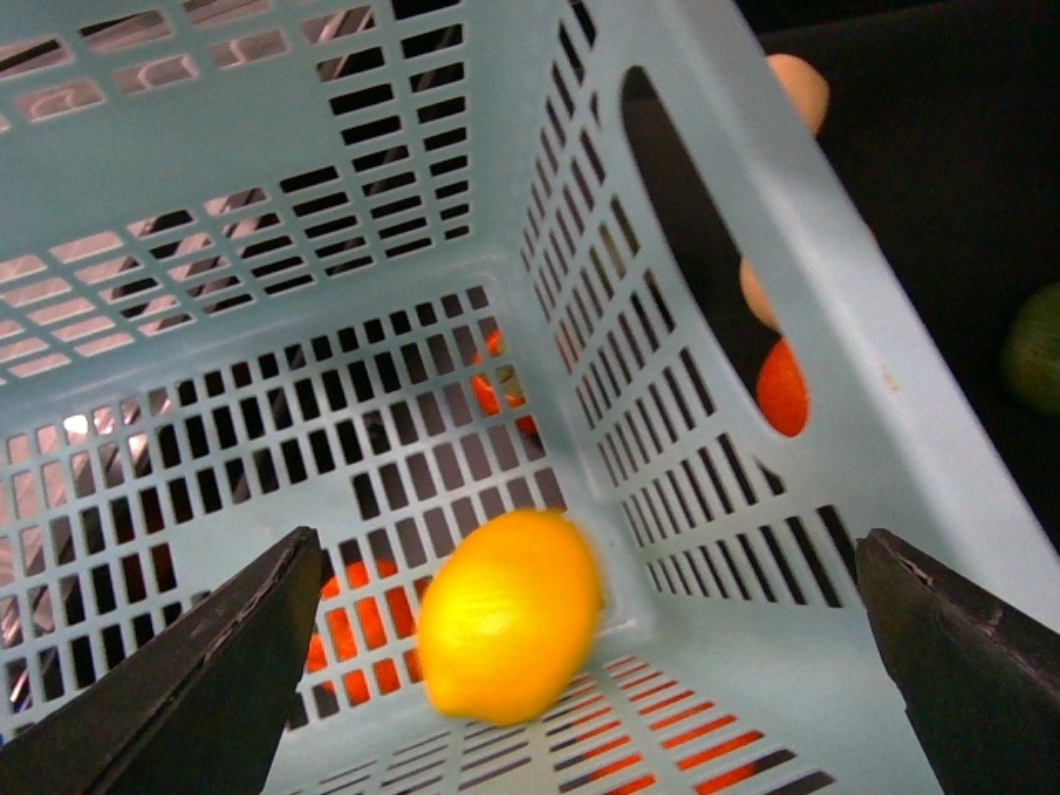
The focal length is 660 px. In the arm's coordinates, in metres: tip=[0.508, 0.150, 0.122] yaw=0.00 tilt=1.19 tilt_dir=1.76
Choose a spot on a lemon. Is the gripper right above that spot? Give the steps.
Lemon: at (509, 618)
Spot straight below the gripper: (738, 713)
Offset right in the picture ≈ -0.073 m
Offset up in the picture ≈ 0.034 m
Picture right, in the arm's axes = (cos(yaw), sin(yaw)) = (cos(0.00), sin(0.00)) = (1.000, 0.000)
Picture up, in the arm's axes = (-sin(yaw), cos(yaw)) = (0.000, 1.000)
Move = offset right × picture right + offset up × picture up = -0.073 × (1.000, 0.000) + 0.034 × (0.000, 1.000) = (-0.073, 0.034) m
New position = tip + move = (0.508, 0.150) + (-0.073, 0.034) = (0.435, 0.184) m
Distance to move = √((-0.073)² + 0.034²) = 0.081 m
Lined up (within 0.02 m)? 0.081 ≥ 0.02, so no
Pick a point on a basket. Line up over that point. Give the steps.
Basket: at (333, 249)
Spot straight below the gripper: (738, 713)
Offset right in the picture ≈ -0.138 m
Offset up in the picture ≈ 0.196 m
Picture right, in the arm's axes = (cos(yaw), sin(yaw)) = (cos(0.00), sin(0.00)) = (1.000, 0.000)
Picture up, in the arm's axes = (-sin(yaw), cos(yaw)) = (0.000, 1.000)
Move = offset right × picture right + offset up × picture up = -0.138 × (1.000, 0.000) + 0.196 × (0.000, 1.000) = (-0.138, 0.196) m
New position = tip + move = (0.508, 0.150) + (-0.138, 0.196) = (0.370, 0.346) m
Distance to move = √((-0.138)² + 0.196²) = 0.240 m
Lined up already (within 0.02 m)? 0.240 ≥ 0.02, so no
